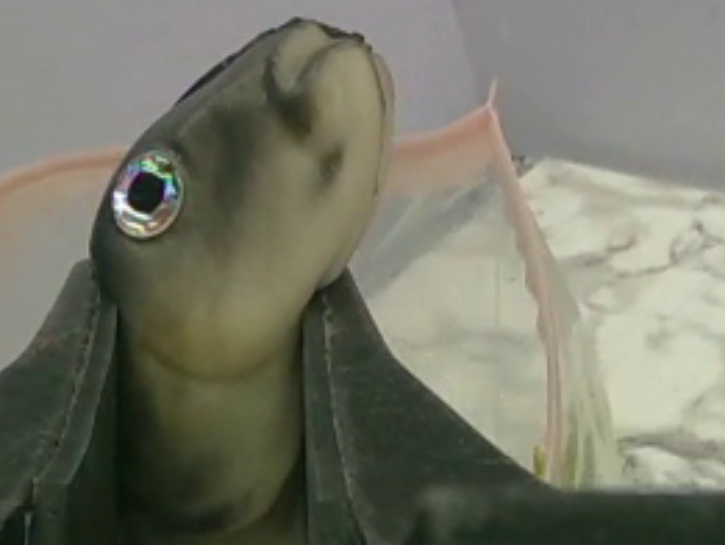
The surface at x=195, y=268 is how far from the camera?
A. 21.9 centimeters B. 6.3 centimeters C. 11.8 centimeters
C. 11.8 centimeters
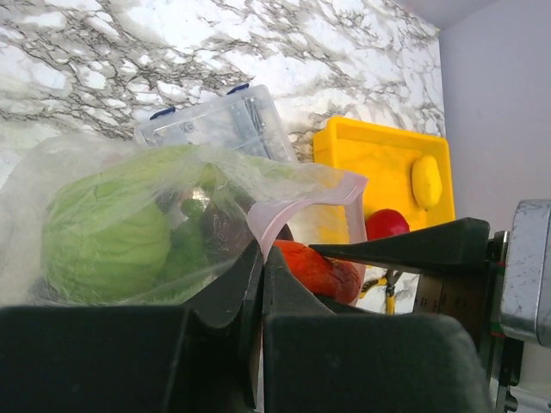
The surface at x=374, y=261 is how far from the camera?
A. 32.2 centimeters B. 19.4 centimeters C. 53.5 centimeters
B. 19.4 centimeters
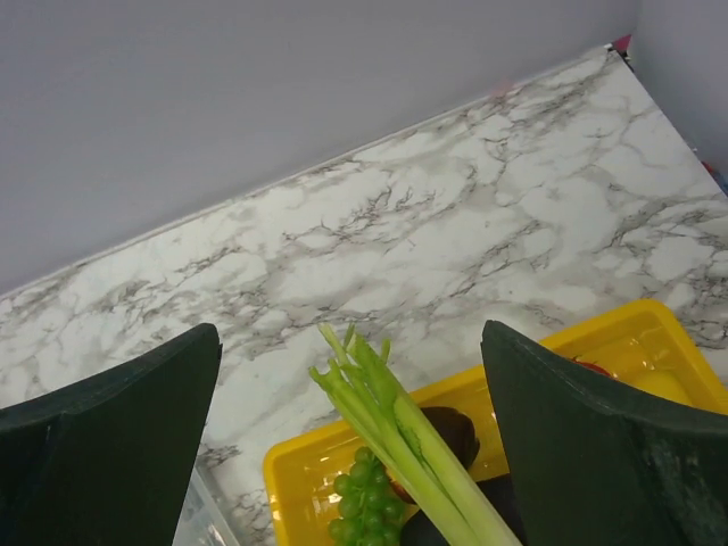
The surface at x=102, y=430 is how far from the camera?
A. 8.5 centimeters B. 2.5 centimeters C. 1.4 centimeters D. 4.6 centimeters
A. 8.5 centimeters
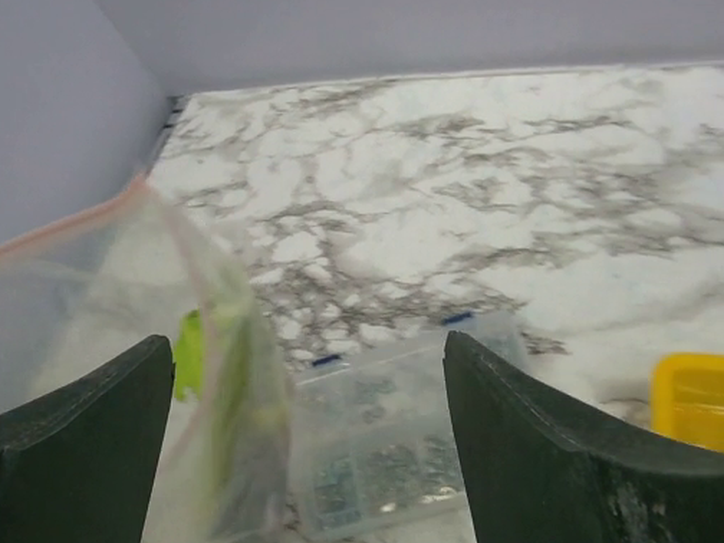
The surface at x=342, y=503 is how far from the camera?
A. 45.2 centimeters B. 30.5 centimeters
A. 45.2 centimeters
